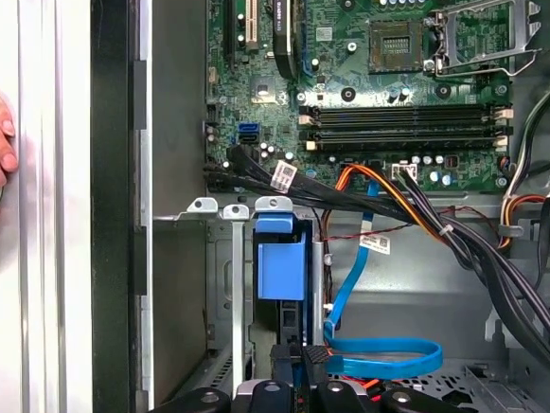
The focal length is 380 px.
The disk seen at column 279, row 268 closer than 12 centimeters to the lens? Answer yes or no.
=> no
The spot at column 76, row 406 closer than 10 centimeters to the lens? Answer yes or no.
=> no
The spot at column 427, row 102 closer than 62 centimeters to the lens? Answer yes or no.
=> yes
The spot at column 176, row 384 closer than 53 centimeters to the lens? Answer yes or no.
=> yes
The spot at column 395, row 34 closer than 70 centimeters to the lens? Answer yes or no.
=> yes
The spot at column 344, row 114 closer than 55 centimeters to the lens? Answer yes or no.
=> yes
